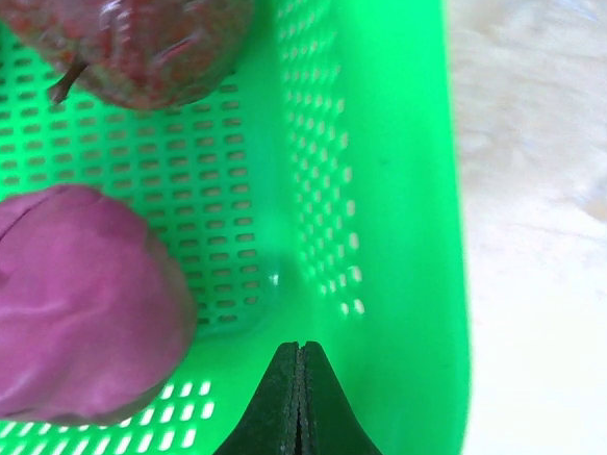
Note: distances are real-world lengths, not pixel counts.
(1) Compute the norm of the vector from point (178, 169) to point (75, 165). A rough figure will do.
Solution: 4 centimeters
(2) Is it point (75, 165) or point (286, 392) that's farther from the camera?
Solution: point (75, 165)
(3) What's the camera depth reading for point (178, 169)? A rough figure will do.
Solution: 16 centimeters
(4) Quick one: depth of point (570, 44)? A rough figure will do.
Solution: 16 centimeters
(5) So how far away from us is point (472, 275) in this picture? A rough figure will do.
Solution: 17 centimeters
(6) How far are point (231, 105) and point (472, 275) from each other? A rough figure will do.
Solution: 12 centimeters
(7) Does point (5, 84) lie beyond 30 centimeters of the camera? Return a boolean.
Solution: false
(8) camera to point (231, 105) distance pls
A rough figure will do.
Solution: 16 centimeters
